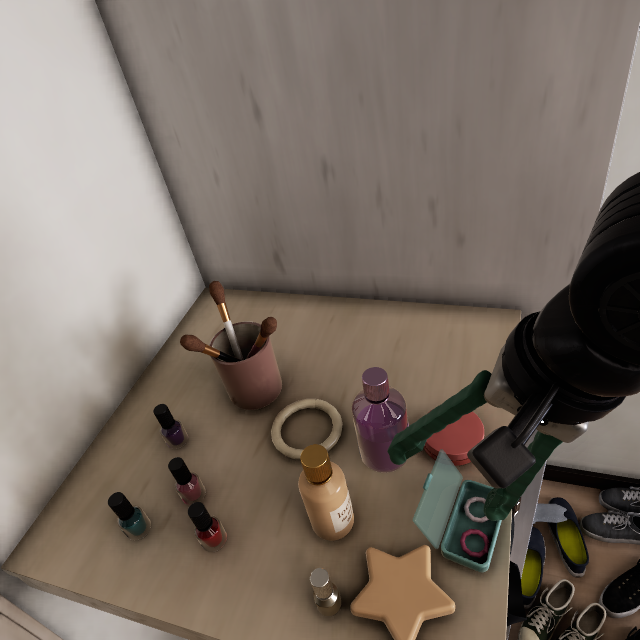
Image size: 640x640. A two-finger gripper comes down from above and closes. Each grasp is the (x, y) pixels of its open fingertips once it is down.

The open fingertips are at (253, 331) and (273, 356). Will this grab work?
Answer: Yes

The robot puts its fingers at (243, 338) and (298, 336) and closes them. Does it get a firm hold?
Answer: Yes

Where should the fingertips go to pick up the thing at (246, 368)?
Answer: [[245, 342], [295, 332]]

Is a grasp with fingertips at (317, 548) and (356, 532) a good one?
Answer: No

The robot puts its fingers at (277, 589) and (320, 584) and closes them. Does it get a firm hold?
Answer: No

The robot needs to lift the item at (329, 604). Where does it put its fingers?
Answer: [[304, 605], [346, 585]]

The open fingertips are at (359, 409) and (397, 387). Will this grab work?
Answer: Yes

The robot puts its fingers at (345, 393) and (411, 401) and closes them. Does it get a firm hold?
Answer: Yes

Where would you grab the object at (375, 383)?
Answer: [[353, 400], [401, 395]]

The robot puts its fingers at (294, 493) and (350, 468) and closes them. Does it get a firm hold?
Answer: Yes

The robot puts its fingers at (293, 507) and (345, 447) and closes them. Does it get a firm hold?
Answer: Yes

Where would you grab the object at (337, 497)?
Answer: [[294, 488], [348, 471]]

